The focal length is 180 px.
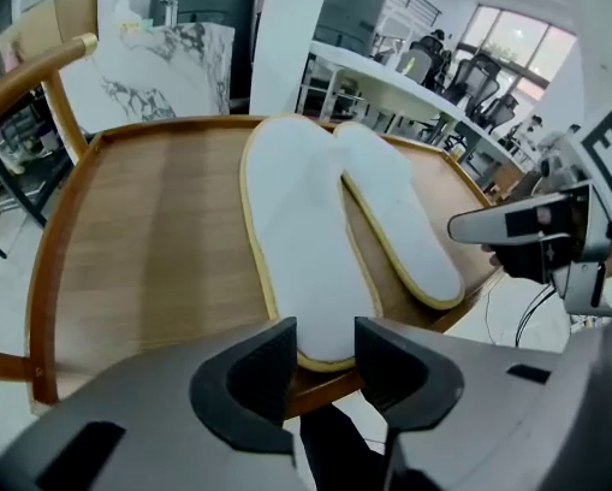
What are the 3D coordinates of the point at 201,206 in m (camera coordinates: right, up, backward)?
(-0.093, 0.033, -0.148)

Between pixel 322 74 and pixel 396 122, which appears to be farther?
pixel 396 122

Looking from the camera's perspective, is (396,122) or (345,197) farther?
(396,122)

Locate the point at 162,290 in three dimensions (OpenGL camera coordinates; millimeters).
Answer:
(-101, -33, -112)

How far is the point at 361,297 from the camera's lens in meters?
0.131

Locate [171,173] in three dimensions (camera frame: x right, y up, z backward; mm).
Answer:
(-136, 69, -153)

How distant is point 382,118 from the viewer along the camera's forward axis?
793mm

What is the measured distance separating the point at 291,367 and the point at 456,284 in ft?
0.554

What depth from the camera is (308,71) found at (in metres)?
0.677

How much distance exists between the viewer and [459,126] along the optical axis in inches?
32.43

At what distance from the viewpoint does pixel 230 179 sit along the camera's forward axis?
16.7 cm

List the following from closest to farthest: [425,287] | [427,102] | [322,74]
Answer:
1. [425,287]
2. [427,102]
3. [322,74]

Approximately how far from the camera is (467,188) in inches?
11.18

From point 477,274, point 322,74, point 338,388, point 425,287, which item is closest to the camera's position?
point 338,388

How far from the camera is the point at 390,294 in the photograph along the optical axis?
14.6 centimetres

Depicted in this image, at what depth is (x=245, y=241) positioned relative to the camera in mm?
143

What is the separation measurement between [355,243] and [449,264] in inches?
4.32

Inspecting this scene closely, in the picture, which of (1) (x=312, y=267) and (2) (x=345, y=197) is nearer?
(1) (x=312, y=267)

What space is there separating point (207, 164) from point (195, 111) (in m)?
0.308

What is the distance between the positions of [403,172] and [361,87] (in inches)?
31.85

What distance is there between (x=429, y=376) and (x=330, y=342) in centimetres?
7.9

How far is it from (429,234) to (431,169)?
19.1cm

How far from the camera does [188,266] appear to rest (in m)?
0.124
